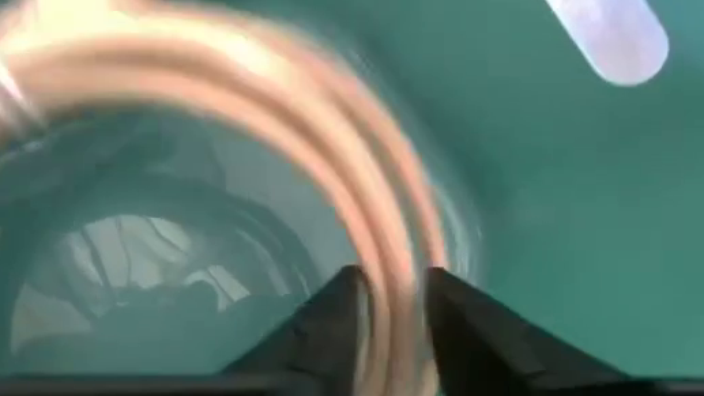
| camera range to the teal bin @ column 616, row 193 | 14.3 cm |
| the teal bin @ column 616, row 193 L/R | Right |
